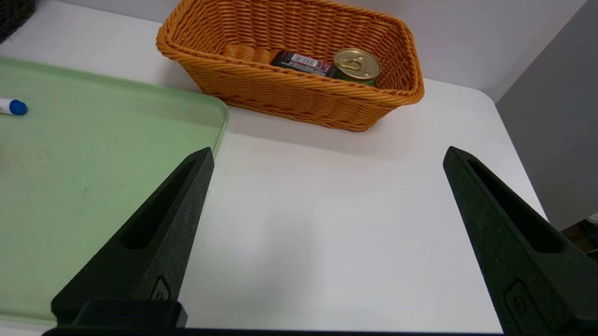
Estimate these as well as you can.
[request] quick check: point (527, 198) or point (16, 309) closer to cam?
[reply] point (16, 309)
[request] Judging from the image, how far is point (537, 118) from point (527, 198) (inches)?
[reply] 14.1
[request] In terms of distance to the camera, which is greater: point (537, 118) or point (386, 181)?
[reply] point (537, 118)
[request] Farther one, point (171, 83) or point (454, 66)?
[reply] point (454, 66)
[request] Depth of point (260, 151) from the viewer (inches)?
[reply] 13.9
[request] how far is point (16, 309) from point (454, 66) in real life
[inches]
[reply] 23.6
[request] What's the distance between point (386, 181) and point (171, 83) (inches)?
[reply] 11.9
